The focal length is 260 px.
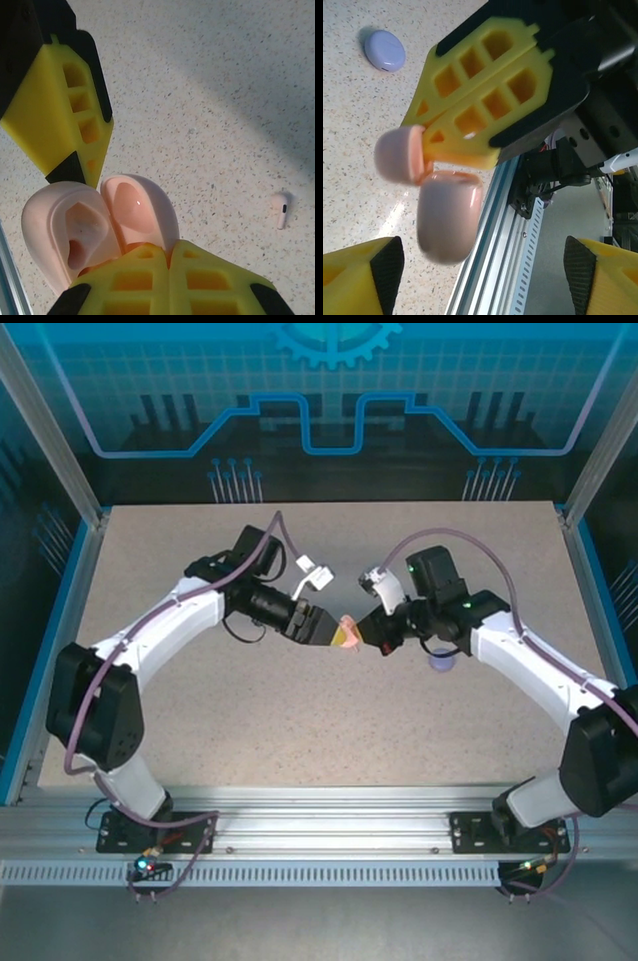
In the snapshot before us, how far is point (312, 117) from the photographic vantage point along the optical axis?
259mm

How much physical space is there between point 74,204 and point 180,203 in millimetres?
208

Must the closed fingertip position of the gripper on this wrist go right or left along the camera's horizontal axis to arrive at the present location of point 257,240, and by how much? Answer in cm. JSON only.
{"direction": "right", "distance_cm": 9.1}

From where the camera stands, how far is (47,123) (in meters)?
0.104

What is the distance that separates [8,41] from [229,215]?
0.748ft

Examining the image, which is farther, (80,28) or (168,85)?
(80,28)

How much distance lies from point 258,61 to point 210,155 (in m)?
0.130

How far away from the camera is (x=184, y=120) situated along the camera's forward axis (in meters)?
0.315

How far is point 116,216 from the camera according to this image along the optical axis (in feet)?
0.281

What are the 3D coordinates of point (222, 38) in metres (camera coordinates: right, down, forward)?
(0.086, -0.156, 0.336)

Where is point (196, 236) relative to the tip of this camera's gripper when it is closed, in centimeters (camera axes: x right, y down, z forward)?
(3.6, 4.6, 17.0)

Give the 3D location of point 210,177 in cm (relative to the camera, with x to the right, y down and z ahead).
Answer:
(5.8, 2.2, 27.8)

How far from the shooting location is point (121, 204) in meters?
0.083

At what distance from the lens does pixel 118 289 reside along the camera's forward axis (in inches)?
2.68

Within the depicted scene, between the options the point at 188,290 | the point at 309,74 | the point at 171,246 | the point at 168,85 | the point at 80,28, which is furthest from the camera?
the point at 80,28

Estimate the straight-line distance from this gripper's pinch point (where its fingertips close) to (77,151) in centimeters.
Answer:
5.3

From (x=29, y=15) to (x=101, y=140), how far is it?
0.174 ft

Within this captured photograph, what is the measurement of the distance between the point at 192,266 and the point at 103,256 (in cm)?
3.1

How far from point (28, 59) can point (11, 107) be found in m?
0.025

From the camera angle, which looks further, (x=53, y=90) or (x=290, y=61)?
(x=290, y=61)

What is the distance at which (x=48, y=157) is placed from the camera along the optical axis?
0.110m

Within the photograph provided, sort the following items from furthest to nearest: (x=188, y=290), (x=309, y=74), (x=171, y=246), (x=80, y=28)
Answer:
(x=80, y=28)
(x=309, y=74)
(x=171, y=246)
(x=188, y=290)

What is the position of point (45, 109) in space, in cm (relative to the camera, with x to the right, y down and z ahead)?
(-4.4, -1.9, 10.2)

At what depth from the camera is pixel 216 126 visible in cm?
29.6

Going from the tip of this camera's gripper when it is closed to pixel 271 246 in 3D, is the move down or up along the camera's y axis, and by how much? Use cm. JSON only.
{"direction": "down", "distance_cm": 4.7}

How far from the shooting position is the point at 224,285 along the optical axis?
6.7cm

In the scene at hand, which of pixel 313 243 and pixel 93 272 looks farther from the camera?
pixel 313 243
